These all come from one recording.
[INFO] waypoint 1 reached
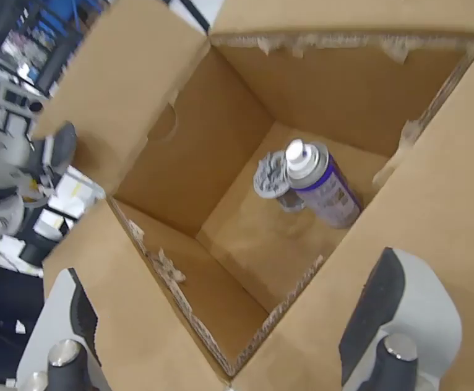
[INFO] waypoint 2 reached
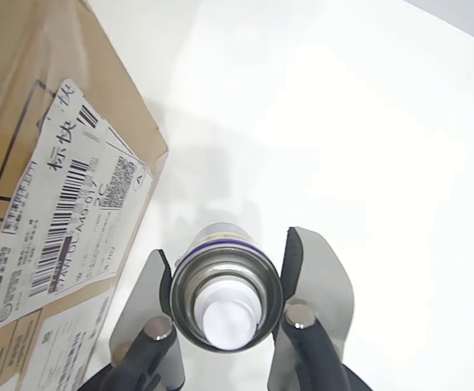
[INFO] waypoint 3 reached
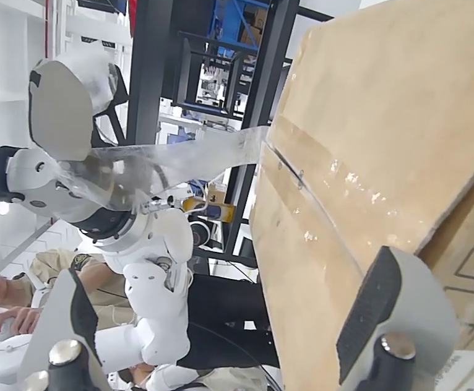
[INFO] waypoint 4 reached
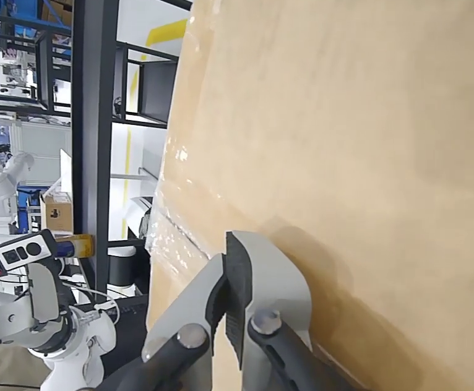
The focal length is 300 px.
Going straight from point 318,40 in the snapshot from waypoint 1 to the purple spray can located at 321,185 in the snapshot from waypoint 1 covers one hundred twelve millimetres.
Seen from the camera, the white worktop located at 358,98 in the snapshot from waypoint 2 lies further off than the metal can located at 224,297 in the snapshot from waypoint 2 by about one hundred fifty-seven millimetres.
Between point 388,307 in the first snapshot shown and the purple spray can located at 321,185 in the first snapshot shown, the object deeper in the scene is the purple spray can located at 321,185 in the first snapshot shown.
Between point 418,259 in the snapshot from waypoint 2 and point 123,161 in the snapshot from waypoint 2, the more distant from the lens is point 418,259 in the snapshot from waypoint 2.
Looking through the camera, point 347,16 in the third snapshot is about two hundred twenty-nine millimetres away.
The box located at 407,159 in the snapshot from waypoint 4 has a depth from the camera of seventy-nine millimetres.
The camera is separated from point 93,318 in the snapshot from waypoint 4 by four hundred twenty-seven millimetres.
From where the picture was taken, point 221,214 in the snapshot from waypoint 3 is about nine hundred seventy-five millimetres away.
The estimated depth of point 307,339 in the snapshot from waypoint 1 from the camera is one hundred forty-six millimetres.
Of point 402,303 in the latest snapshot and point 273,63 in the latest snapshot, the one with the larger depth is point 273,63 in the latest snapshot.
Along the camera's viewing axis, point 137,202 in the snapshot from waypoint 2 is one hundred ninety-six millimetres out.
